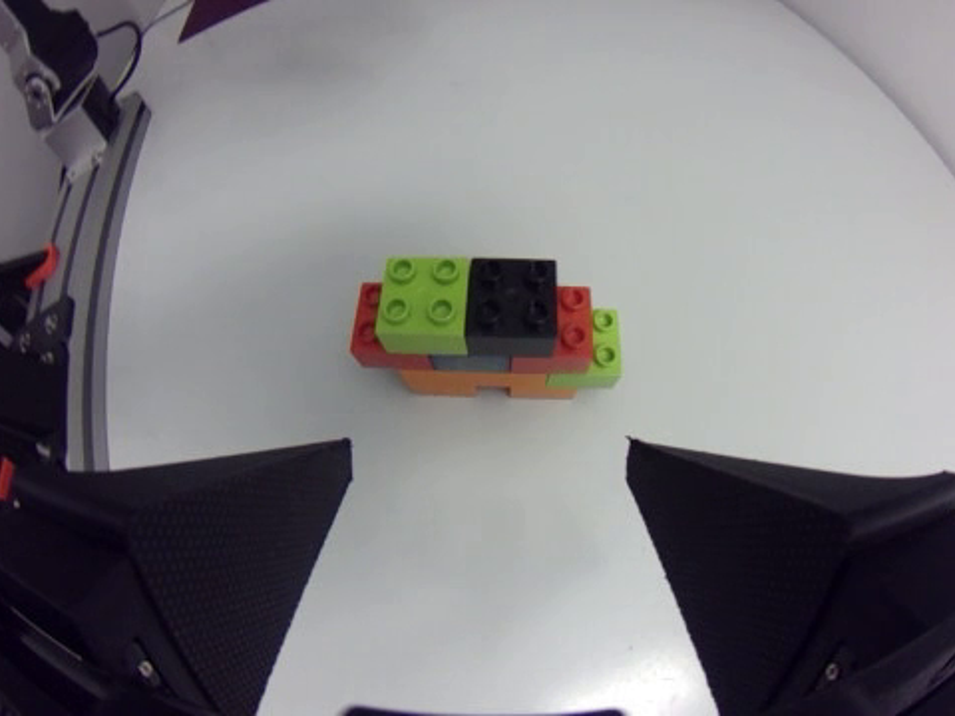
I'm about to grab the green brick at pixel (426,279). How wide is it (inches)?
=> 1.2
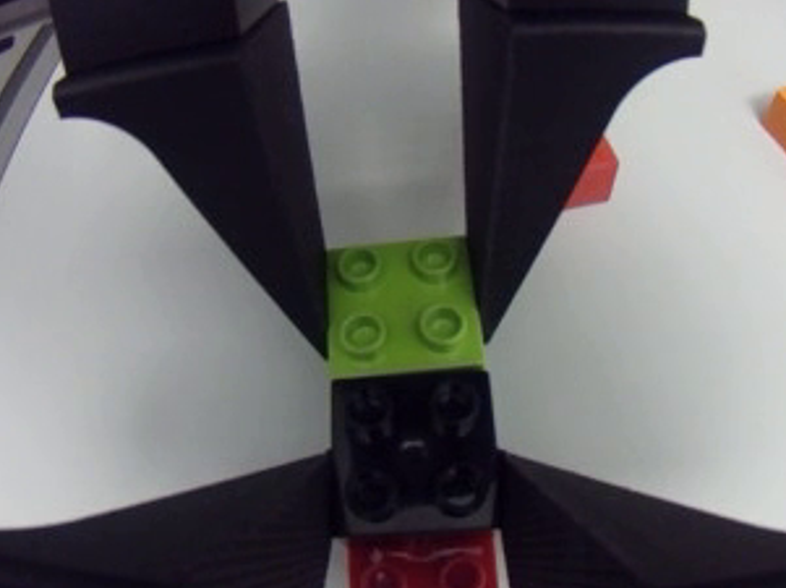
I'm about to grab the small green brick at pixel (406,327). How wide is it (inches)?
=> 1.2
